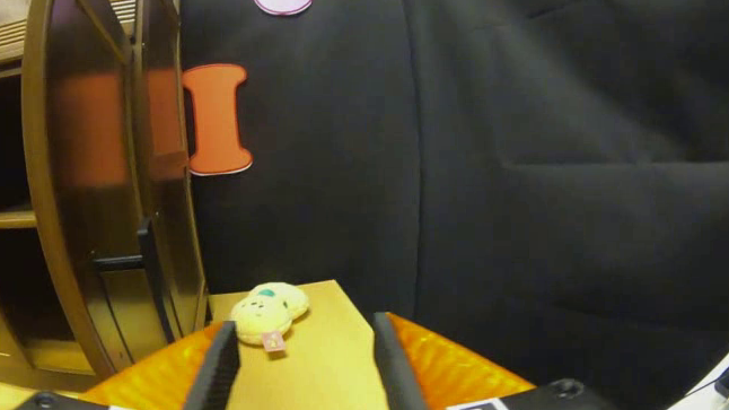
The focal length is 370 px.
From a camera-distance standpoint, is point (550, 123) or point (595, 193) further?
point (550, 123)

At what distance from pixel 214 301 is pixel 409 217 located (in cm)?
63.6

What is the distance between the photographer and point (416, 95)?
1.049 meters

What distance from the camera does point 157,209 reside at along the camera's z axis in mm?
406

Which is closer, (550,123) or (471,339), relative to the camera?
(550,123)

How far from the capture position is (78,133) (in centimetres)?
14.6

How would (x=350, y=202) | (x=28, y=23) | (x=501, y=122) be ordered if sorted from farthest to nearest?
1. (x=350, y=202)
2. (x=501, y=122)
3. (x=28, y=23)

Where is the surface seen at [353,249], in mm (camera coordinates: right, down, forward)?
(-30, 152, 1087)

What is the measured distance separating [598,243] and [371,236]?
65.5cm

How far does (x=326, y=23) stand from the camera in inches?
36.10

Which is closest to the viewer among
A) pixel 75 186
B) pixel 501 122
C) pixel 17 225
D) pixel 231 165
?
pixel 75 186

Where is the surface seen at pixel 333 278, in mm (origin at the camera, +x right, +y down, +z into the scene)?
(-90, 259, 1096)

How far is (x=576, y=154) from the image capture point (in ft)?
2.137

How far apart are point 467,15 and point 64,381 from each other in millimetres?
1349

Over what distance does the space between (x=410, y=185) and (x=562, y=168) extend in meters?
0.491

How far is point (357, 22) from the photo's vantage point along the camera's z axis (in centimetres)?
94.3

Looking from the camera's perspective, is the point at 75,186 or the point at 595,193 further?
the point at 595,193

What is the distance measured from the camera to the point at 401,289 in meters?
1.147

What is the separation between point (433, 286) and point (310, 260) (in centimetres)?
38.9

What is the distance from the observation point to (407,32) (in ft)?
3.269

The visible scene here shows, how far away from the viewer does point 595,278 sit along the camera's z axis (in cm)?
62.9

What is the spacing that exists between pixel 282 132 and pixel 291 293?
1.596 feet

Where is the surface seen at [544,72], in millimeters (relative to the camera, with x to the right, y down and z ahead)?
(414, -310, 681)
